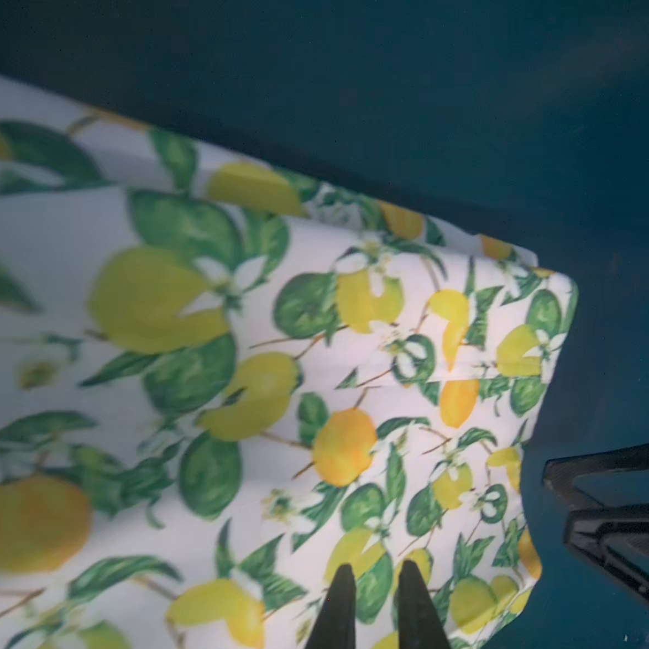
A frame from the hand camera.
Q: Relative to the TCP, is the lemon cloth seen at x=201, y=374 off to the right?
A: no
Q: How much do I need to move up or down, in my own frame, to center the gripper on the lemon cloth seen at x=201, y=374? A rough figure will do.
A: up: 41 mm
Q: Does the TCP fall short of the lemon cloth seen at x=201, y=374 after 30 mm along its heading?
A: no
